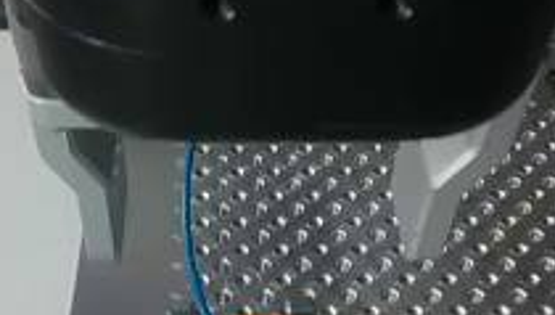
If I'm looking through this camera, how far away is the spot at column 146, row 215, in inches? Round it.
About 17 inches from the camera.
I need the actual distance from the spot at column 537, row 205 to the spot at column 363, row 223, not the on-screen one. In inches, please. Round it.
~4 inches
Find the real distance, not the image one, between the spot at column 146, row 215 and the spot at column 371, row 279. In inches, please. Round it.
It's about 5 inches.
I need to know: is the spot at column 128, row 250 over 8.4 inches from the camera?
Yes.
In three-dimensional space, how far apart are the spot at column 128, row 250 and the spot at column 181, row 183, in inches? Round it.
Estimated: 2 inches.
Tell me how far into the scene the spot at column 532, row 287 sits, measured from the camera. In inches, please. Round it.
Close to 16 inches.
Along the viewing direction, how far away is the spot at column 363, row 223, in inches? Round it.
The spot at column 363, row 223 sits about 17 inches away.
